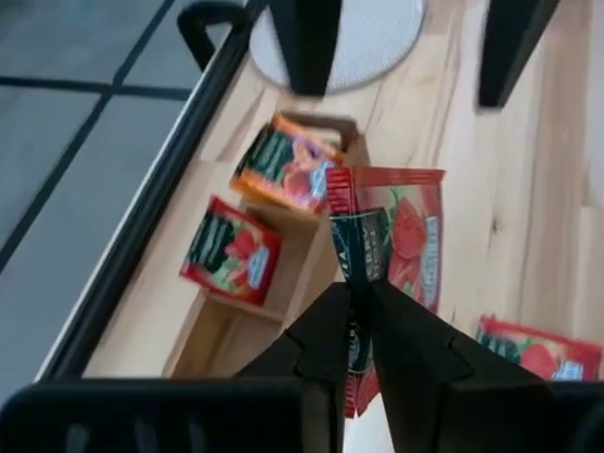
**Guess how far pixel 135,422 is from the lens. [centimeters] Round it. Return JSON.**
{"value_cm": 4}

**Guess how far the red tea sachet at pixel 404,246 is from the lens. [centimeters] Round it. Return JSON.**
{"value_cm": 12}

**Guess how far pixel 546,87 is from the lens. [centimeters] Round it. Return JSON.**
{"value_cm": 35}

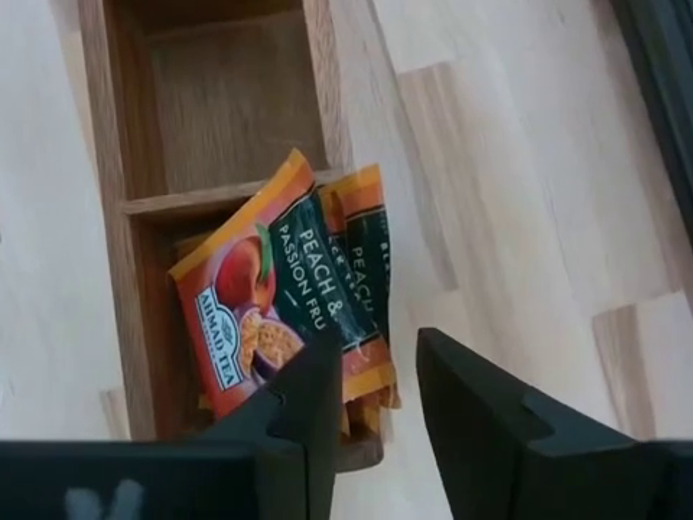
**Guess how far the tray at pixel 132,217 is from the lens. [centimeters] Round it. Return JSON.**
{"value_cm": 14}

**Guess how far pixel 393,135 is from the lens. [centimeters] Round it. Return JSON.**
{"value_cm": 19}

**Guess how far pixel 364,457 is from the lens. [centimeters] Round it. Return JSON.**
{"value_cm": 13}

